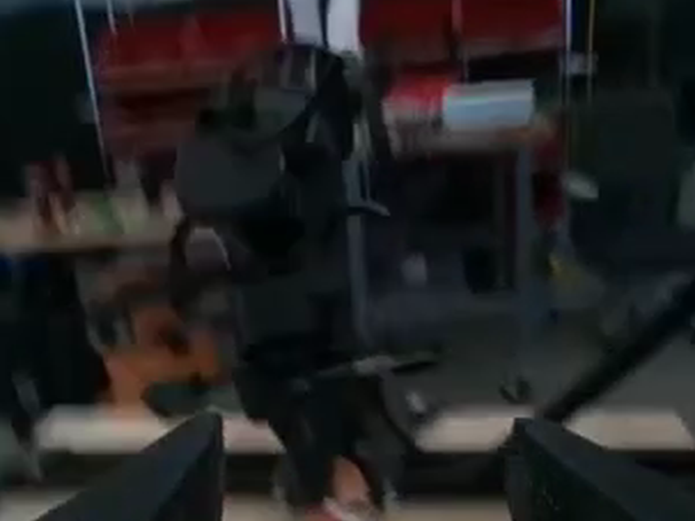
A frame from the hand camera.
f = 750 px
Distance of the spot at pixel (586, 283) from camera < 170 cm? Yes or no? No.
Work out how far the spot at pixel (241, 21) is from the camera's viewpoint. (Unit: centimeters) 431.3 cm.
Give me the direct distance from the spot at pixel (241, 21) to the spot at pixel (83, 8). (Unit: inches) 34.9 in.
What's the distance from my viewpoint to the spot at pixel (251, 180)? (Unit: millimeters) 412 mm.
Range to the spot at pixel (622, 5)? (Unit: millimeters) 4379 mm.
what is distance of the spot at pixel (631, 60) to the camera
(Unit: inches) 173.9 in.
